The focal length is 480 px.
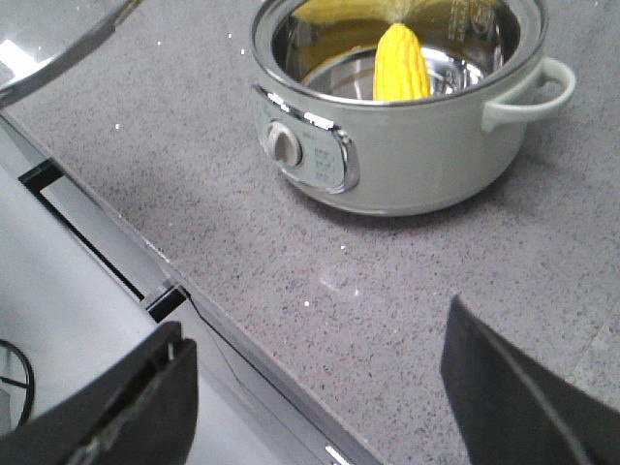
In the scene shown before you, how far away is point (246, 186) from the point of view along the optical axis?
482 millimetres

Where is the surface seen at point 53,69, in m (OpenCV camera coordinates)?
(-0.153, -0.092, 0.291)

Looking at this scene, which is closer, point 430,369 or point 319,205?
point 430,369

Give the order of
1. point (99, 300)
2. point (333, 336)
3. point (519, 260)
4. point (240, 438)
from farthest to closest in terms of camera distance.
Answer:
point (99, 300), point (240, 438), point (519, 260), point (333, 336)

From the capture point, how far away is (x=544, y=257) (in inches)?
15.29

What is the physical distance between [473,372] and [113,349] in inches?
57.46

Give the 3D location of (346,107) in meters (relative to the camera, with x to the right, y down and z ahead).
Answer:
(0.027, -0.079, 0.331)

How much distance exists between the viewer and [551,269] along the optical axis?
0.381m

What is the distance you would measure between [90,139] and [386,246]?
0.371 meters

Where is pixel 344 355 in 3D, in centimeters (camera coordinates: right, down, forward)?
(2.8, 9.9, 35.5)

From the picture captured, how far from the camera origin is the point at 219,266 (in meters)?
0.421

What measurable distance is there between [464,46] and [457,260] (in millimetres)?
216

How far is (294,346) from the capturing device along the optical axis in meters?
0.365

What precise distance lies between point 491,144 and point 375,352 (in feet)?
0.589

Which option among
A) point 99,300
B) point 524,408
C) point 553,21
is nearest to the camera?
point 524,408

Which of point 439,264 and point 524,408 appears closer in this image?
point 524,408

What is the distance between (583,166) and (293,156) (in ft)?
0.905

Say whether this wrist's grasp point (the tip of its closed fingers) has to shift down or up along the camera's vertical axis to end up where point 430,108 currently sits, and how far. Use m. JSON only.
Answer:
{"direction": "up", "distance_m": 0.108}

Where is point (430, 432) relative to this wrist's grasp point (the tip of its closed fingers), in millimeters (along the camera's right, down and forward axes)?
(78, 106, 198)

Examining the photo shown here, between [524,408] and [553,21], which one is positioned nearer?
[524,408]

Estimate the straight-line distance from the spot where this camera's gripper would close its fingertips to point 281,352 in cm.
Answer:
25.6

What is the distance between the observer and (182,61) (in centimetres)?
64.8

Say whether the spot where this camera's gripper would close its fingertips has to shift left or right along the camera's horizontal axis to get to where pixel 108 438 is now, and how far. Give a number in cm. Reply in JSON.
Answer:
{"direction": "left", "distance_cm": 3.3}

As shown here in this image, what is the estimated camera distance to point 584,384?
12.71 inches

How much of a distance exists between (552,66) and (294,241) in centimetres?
24.4

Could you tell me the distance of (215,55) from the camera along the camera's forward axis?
2.123 feet

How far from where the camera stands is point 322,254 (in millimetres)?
417
